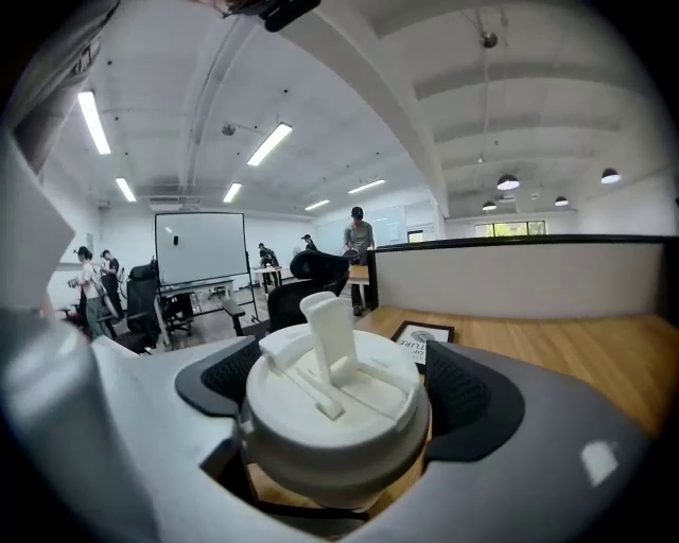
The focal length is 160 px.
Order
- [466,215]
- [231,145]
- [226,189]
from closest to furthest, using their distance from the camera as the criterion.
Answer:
[231,145]
[226,189]
[466,215]

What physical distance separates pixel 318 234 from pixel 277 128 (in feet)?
16.459

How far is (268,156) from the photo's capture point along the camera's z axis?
3.460 m

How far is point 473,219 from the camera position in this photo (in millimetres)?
5261

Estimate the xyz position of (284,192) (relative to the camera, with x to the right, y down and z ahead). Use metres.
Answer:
(-2.111, -2.889, 5.733)

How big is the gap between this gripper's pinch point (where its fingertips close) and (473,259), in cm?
57.3

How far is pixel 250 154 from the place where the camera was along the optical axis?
318.8 centimetres

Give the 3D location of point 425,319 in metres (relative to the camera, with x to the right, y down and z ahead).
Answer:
(0.297, 0.182, 0.496)

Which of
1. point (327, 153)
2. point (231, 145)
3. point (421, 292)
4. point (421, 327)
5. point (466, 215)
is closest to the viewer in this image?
point (421, 327)

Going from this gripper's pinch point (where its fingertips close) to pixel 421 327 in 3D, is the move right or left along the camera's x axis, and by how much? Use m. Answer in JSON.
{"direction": "right", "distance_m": 0.255}

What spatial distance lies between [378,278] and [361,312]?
190.5cm

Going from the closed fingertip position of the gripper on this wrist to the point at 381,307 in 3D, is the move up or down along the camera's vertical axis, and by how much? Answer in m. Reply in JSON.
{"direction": "down", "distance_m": 0.123}

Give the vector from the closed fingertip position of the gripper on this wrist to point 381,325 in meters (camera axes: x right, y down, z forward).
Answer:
(0.148, 0.142, 0.400)

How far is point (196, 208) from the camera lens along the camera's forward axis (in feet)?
12.476

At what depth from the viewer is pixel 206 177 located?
136.61 inches

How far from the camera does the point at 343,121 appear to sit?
2.675 meters

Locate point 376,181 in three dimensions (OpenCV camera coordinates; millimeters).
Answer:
(1064, -2449, 4247)

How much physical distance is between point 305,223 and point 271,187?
2069 mm

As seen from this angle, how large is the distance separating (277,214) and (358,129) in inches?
163.83

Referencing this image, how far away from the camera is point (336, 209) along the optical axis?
6.346 meters

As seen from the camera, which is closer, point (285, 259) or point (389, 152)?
point (389, 152)

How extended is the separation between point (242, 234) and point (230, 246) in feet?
0.807

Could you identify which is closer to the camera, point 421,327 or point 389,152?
point 421,327

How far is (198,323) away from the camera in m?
2.244

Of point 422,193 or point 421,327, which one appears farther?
point 422,193

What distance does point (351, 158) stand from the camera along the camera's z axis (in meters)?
4.159

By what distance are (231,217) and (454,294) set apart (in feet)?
8.569
